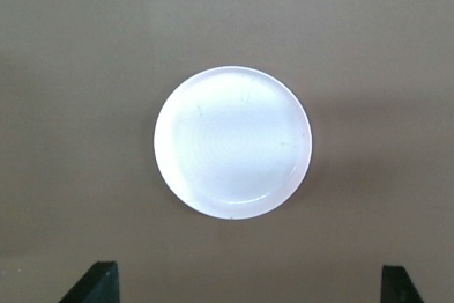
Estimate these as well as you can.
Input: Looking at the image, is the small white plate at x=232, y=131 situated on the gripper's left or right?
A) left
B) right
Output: A
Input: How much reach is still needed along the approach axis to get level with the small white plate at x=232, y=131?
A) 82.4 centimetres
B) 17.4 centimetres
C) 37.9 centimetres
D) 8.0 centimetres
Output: C
